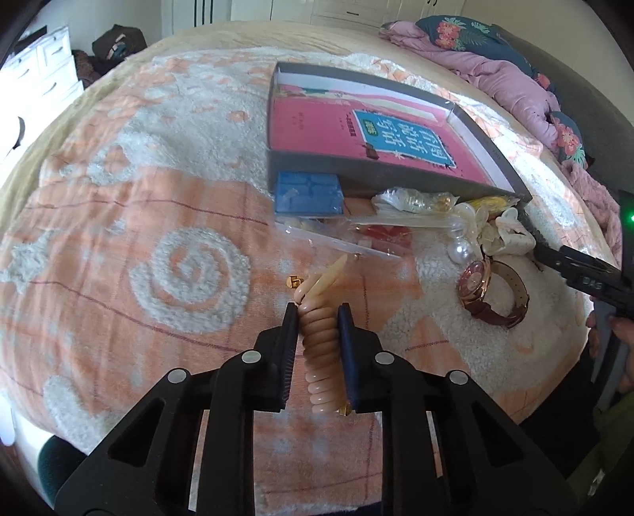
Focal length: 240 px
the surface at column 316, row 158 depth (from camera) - 0.152 meters
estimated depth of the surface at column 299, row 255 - 0.147 meters
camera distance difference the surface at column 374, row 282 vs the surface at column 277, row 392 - 0.084 meters
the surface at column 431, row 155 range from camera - 0.250 meters
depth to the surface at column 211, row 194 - 0.160 meters
